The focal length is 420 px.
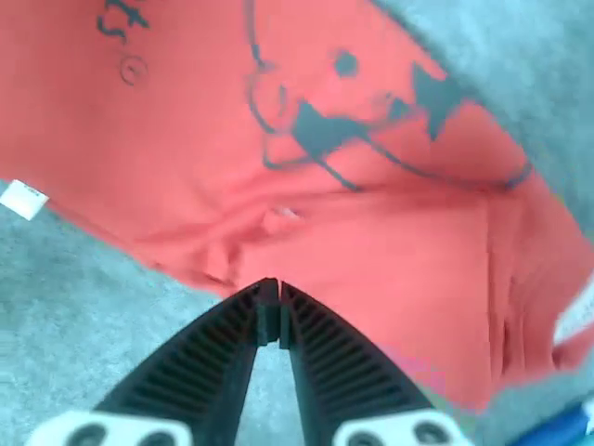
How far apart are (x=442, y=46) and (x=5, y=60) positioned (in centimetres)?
17.8

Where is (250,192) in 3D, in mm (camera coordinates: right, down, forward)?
(-27, -14, 193)

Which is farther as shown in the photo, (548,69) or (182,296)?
(182,296)

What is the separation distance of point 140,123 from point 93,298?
9.9 centimetres

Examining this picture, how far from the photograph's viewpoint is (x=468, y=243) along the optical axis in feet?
0.660

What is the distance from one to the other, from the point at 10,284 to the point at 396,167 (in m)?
0.202

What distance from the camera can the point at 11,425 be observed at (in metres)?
0.257

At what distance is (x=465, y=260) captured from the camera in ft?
0.672

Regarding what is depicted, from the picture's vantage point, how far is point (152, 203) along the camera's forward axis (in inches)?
7.79

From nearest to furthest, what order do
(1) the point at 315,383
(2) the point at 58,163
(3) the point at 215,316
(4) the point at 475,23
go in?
(1) the point at 315,383 < (3) the point at 215,316 < (4) the point at 475,23 < (2) the point at 58,163

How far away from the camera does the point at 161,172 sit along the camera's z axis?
0.626ft

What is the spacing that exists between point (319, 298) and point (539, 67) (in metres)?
0.142

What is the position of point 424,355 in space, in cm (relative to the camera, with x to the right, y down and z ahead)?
(6.3, 7.2, 23.0)

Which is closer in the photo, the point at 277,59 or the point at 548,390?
the point at 277,59

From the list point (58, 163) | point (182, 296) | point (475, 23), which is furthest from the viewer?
point (182, 296)

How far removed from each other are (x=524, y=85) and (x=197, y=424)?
0.563 feet

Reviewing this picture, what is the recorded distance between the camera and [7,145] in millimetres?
186

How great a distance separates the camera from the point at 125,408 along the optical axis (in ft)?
0.259

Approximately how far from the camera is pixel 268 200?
0.195m

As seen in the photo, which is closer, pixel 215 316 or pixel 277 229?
pixel 215 316

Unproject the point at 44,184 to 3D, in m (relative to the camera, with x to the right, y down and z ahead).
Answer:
(-0.122, -0.018, 0.194)

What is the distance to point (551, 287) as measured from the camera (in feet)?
0.690
